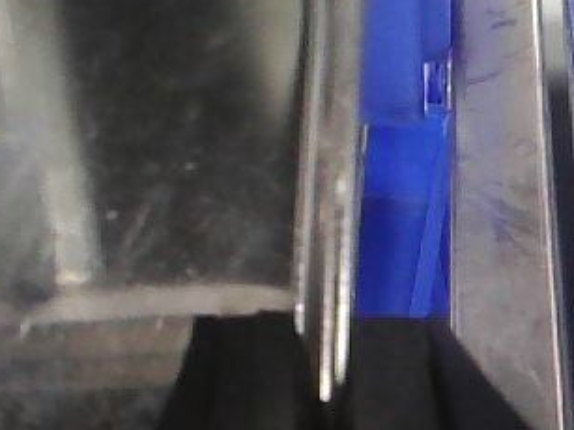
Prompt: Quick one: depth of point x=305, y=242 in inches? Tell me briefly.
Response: Maybe 5.1 inches.

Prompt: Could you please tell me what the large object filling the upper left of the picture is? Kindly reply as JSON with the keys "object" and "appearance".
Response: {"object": "what looks like a metal tray", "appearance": "shiny, silver-grey and scuffed, with a raised rim"}

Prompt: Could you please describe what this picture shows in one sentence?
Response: A blurry close-up shows a shiny, scuffed metallic surface with a raised rim on the left, a bright blue plastic-looking object beside it, a grey strip on the right, and dark gripper parts at the bottom.

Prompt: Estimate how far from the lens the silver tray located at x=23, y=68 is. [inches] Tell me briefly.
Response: 8.3 inches, roughly.

